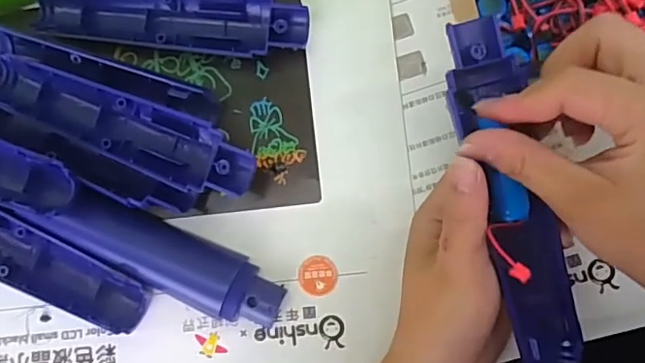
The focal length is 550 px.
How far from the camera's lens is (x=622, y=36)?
0.221 m

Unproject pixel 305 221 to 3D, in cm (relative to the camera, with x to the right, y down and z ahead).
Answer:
(-1.0, 2.4, 33.0)

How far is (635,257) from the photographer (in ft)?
0.735

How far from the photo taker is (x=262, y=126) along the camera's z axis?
0.336 m

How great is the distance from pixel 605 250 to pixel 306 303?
166mm

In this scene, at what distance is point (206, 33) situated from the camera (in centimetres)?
33.7

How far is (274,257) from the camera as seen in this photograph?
33.1 centimetres

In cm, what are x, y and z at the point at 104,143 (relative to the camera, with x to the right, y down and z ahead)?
(-12.4, -2.2, 31.9)

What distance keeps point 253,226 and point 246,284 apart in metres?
0.035

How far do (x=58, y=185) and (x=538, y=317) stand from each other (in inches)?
10.34

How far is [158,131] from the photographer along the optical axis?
32.7cm

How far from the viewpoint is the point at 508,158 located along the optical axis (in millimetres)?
234

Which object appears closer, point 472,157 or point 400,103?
point 472,157

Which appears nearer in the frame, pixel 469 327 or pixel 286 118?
pixel 469 327

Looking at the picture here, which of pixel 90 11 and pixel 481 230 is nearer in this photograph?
pixel 481 230

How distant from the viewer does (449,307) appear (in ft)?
0.838

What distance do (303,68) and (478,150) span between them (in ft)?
0.452

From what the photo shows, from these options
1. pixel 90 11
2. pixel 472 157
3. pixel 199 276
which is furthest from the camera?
pixel 90 11

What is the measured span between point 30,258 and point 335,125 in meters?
0.199

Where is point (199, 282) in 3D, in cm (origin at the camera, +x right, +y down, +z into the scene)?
(-6.9, 5.6, 31.1)

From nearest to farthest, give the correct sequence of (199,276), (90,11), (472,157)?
(472,157) → (199,276) → (90,11)

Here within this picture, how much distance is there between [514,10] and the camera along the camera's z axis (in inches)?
10.49

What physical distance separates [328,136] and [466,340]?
140 millimetres
